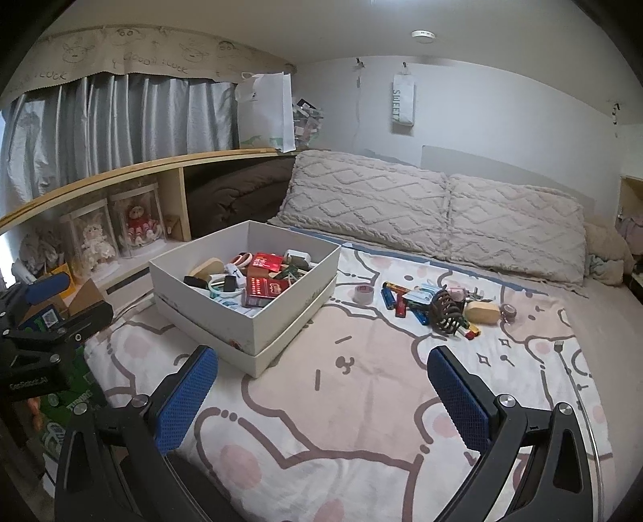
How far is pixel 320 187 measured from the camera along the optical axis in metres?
0.929

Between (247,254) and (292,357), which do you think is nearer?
(292,357)

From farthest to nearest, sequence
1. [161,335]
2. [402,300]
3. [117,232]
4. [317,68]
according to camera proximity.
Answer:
[317,68], [117,232], [402,300], [161,335]

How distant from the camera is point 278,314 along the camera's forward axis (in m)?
0.342

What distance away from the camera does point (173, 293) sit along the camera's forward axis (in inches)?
13.93

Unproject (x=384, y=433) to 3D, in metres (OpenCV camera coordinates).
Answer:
(0.075, 0.193, 0.254)

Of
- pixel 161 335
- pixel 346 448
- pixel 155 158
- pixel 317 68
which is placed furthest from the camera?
pixel 317 68

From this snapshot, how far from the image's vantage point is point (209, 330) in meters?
0.339

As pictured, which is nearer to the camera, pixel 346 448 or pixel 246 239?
pixel 346 448

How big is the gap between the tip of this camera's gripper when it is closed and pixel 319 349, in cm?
28.3

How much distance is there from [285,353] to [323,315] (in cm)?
13.2

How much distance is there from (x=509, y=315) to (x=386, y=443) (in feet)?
1.370

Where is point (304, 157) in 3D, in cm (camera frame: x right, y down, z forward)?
(-8.0, -51.6, 98.7)

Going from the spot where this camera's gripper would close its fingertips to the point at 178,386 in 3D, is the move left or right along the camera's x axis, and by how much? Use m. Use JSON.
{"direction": "left", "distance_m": 0.054}

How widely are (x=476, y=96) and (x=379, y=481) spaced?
61.13 inches

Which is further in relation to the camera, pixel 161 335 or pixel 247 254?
pixel 247 254

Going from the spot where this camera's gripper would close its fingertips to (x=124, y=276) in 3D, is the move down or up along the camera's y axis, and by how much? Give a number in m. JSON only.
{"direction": "up", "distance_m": 0.037}

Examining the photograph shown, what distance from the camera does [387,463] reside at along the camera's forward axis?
0.216 meters

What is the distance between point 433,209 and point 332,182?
15.70 inches

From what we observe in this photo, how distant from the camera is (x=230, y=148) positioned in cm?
105.0

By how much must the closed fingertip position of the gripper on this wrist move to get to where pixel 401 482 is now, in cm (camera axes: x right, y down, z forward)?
(8.4, 18.8, 6.2)

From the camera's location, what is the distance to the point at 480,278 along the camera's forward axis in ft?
1.876

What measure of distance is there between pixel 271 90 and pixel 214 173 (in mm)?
434

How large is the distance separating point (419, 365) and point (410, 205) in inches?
25.75

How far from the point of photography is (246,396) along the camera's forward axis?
30.0 cm

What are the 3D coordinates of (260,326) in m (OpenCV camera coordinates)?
(-0.080, 0.063, 0.305)

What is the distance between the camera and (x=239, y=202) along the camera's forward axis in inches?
30.50
